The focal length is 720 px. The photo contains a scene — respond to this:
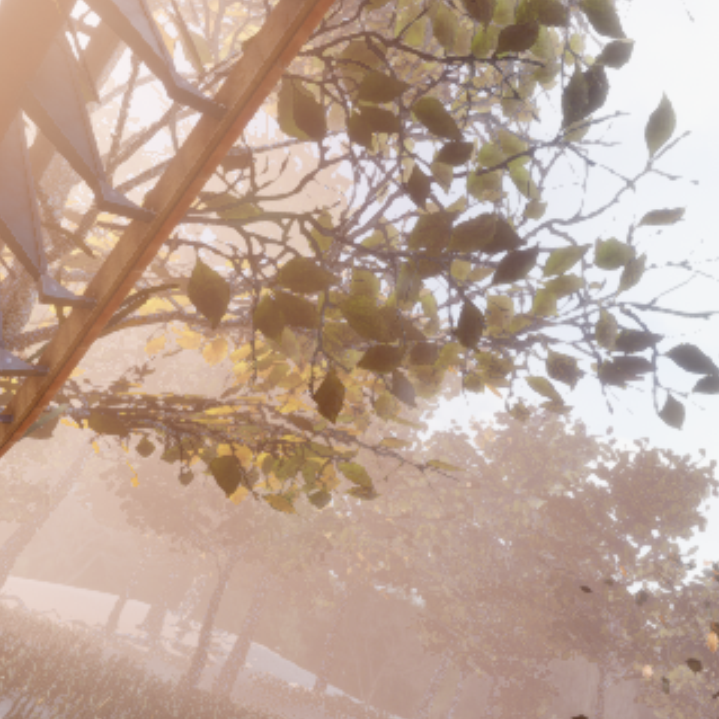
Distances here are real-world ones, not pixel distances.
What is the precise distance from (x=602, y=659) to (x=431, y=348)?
181ft

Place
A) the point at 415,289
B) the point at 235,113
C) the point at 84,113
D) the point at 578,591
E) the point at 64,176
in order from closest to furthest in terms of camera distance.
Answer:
the point at 235,113, the point at 84,113, the point at 415,289, the point at 64,176, the point at 578,591

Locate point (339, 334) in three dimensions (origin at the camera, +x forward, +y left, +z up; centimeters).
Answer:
(935, 17, 34)

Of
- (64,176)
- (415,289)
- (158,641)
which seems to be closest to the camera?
(415,289)

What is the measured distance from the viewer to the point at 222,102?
15.6 feet

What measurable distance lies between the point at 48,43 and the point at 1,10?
11.8 inches

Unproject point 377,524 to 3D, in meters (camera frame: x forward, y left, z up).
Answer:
(60.01, -2.06, -13.26)

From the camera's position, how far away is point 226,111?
15.4ft

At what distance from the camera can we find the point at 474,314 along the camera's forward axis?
6974mm

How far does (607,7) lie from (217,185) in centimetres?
5252

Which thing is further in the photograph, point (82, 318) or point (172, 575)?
point (172, 575)

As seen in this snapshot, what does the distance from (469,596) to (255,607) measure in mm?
23695

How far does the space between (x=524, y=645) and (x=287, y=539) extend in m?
38.6

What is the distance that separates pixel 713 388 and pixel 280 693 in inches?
2810

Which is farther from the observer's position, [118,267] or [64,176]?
[64,176]

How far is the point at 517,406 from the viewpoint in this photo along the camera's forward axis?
11.9 m

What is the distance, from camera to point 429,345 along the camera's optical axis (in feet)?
28.6

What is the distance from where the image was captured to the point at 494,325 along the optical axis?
9.71m

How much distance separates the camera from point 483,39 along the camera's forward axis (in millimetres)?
6335

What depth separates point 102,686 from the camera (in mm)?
37967

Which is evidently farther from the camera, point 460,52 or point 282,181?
point 282,181

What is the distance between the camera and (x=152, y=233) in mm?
5261

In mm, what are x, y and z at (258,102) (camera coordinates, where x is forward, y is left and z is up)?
(4693, 600, 1647)
